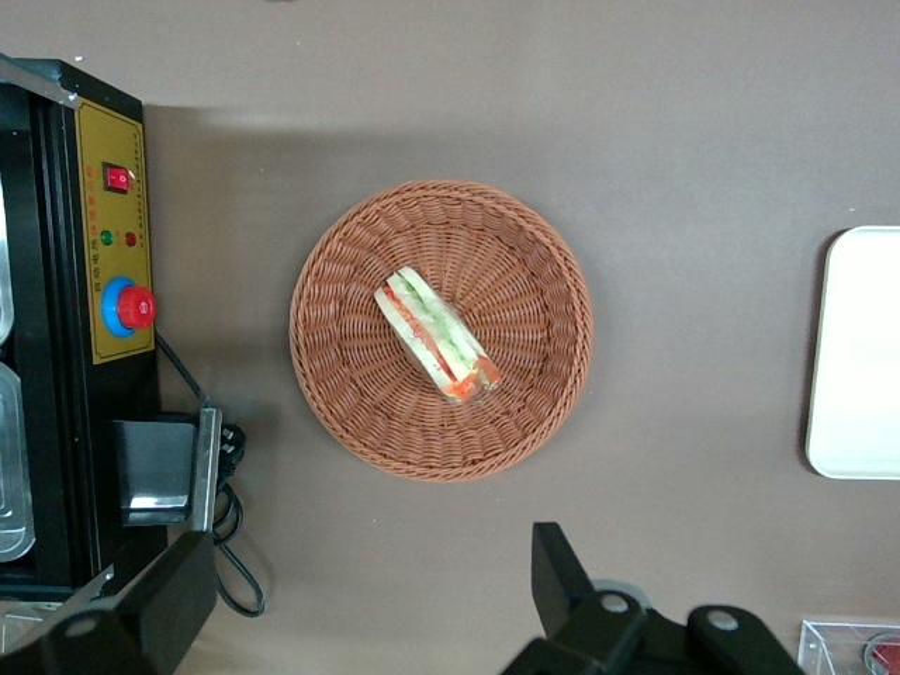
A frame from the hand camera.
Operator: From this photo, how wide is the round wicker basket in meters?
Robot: 0.291 m
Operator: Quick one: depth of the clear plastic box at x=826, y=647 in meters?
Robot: 0.615 m
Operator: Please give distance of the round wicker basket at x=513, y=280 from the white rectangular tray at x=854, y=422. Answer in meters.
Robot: 0.394 m
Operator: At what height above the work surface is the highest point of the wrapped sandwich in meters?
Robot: 0.121 m
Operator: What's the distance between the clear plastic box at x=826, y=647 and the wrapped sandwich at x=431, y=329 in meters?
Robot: 0.581 m
